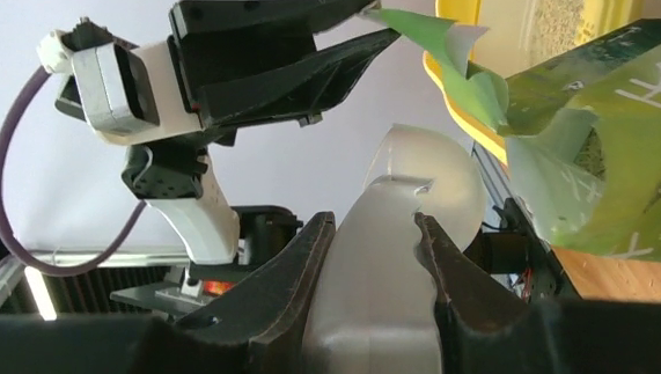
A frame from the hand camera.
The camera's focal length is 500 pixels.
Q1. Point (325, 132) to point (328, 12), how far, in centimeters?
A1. 65.9 centimeters.

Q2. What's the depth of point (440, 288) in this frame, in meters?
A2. 0.089 meters.

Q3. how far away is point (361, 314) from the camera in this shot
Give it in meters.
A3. 0.085 meters.

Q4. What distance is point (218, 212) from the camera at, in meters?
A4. 0.546 meters.

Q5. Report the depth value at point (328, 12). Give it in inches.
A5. 11.6 inches.

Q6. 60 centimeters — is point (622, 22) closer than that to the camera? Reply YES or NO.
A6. YES.

